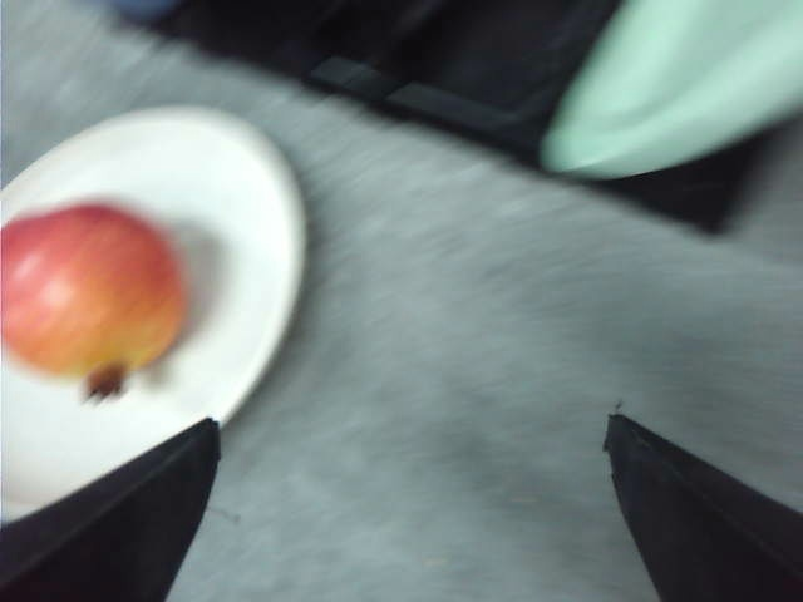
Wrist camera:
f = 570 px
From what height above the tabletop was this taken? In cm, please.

22.7

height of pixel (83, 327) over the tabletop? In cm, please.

5.3

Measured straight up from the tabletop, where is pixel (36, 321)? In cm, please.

6.2

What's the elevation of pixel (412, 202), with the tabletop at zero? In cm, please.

0.0

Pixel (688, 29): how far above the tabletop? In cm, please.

6.5

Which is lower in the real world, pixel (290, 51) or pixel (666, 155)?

pixel (290, 51)

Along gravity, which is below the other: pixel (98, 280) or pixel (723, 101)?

pixel (98, 280)

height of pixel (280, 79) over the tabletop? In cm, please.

0.0

